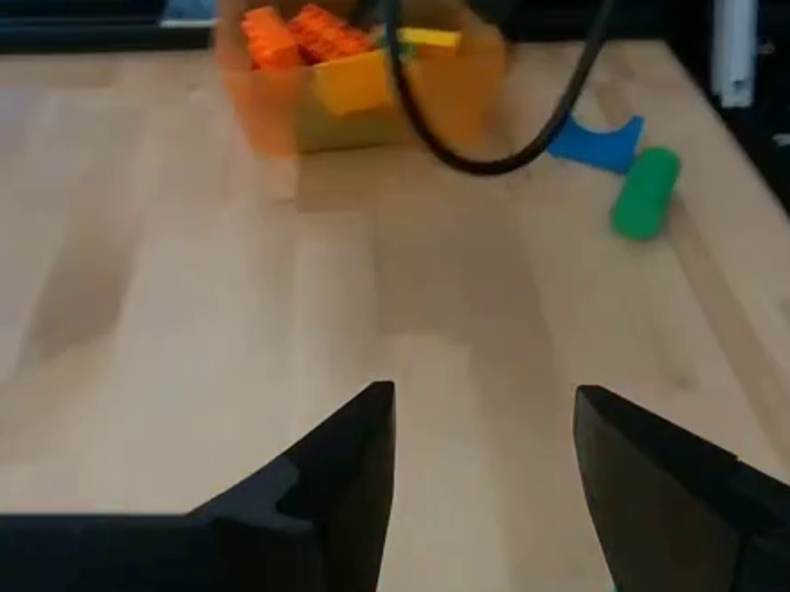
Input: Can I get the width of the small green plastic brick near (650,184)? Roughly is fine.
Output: About 31 millimetres.
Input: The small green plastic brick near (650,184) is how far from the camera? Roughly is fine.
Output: About 359 millimetres.
